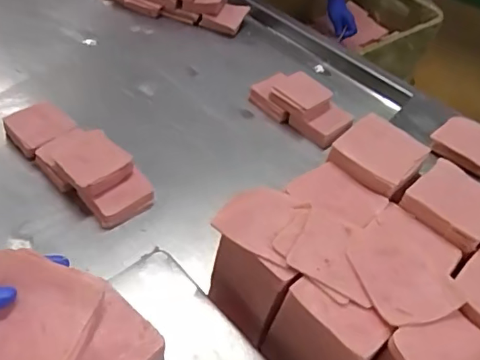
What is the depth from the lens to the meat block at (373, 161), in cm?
61.4
